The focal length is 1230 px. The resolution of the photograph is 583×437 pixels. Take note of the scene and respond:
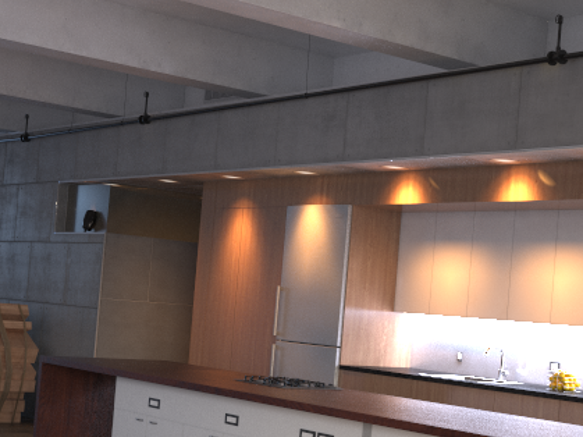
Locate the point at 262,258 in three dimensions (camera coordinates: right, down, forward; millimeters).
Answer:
(-268, 381, 11874)

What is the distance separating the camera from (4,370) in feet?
45.1

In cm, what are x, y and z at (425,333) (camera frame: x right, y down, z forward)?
(119, 103, 1100)

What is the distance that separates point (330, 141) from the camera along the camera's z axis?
10.3 m

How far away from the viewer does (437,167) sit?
9.83 metres

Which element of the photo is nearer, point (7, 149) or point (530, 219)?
point (530, 219)

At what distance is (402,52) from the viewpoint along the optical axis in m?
9.24

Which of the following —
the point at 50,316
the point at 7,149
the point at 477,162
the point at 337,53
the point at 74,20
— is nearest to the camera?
the point at 477,162

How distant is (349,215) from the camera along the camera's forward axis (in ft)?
35.4

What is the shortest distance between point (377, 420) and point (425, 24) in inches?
140

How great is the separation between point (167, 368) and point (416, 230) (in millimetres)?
2566

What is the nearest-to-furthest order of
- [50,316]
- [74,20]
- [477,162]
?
1. [477,162]
2. [74,20]
3. [50,316]

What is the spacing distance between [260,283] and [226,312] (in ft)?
2.14

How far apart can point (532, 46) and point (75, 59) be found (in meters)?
3.91

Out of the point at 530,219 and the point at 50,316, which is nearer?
the point at 530,219

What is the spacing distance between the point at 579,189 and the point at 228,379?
2849 millimetres

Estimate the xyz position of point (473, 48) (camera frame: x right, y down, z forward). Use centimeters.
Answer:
(138, -130, 938)

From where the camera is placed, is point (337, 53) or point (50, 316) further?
point (50, 316)

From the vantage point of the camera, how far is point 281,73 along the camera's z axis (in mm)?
11874

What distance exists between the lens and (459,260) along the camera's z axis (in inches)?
408

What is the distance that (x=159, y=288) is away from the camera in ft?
45.5

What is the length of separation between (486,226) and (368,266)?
4.06 feet

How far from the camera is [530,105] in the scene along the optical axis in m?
8.41
